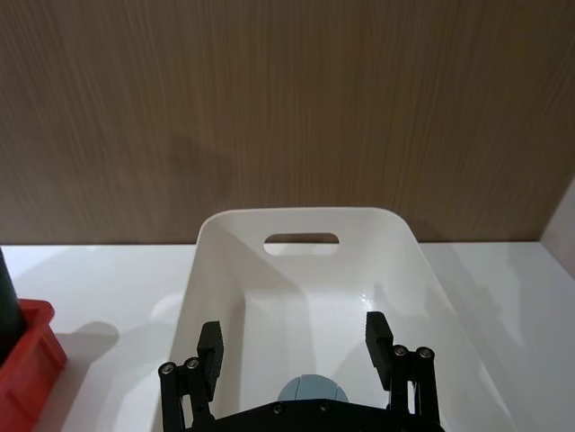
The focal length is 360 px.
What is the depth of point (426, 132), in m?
0.40
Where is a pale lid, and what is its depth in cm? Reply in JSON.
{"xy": [312, 390], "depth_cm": 24.1}
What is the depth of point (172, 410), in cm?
12.0
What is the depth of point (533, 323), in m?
0.39
